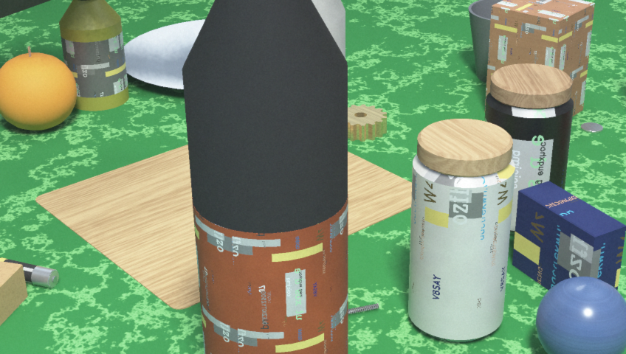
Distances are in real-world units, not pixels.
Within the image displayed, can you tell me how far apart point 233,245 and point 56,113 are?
1.699 feet

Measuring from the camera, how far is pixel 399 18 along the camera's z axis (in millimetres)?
1341

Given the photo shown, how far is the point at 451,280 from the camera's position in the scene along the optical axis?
691 mm

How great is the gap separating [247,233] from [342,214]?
58 mm

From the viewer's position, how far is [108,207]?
2.950 ft

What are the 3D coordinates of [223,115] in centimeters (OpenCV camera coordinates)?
(-4.5, -3.1, 52.4)

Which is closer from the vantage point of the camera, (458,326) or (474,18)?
(458,326)

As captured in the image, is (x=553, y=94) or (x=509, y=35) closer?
(x=553, y=94)

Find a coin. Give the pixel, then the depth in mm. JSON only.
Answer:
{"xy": [591, 127], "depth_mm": 1026}

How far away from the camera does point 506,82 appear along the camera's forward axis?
2.641 ft

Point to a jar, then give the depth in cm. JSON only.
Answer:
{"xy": [460, 228], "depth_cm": 67.2}

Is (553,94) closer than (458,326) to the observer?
No

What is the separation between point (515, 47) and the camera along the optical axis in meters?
1.01

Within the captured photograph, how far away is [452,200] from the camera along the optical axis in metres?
0.66

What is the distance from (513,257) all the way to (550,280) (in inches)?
1.65

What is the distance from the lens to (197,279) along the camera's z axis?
794 mm

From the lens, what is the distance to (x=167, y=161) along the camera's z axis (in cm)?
97.7

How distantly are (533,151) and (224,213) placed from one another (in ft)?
1.10

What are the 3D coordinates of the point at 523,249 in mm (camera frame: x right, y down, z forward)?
(160, 55, 788)
